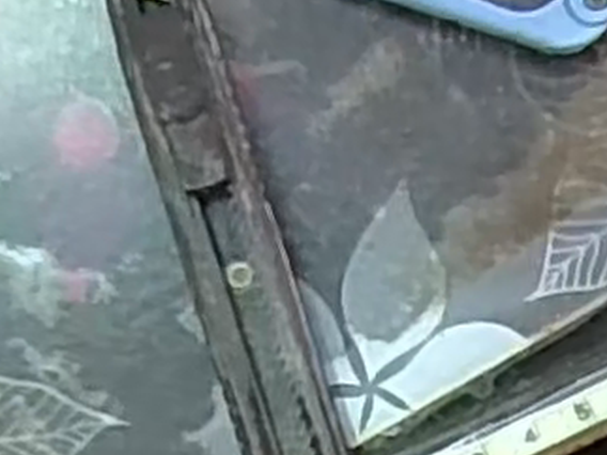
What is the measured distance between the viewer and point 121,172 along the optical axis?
21.6 cm

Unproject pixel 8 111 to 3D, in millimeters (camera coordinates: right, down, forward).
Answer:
(-53, -21, 218)

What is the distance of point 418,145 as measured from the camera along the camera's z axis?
212 millimetres

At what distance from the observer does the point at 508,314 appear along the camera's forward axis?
21.0 cm

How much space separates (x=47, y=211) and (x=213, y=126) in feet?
0.117

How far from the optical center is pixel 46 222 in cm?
21.7

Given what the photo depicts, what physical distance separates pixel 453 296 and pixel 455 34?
0.154 ft

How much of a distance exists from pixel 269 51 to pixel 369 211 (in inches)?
1.35

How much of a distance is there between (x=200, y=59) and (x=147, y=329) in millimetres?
49

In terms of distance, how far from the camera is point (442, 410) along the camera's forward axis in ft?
0.695

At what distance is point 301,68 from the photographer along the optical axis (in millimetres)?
215

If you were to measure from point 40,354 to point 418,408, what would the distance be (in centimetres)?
6.8

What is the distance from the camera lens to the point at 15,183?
217mm

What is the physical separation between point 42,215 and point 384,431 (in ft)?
0.238

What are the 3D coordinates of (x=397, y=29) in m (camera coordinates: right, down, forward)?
(0.017, -0.036, 0.214)

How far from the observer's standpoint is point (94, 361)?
216mm

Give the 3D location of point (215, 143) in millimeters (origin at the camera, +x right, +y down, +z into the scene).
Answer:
(-15, -14, 204)

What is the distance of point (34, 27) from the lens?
21.9 cm
